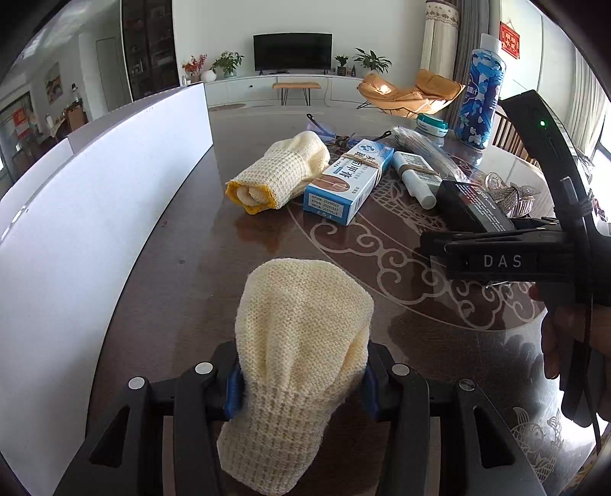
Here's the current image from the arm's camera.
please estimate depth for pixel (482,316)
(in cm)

13.0 centimeters

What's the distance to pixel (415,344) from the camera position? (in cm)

12.2 centimeters

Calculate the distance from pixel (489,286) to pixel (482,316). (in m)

0.034 meters

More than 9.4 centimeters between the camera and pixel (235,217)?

Yes

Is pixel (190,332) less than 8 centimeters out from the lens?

No

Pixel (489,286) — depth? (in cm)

14.6 centimeters

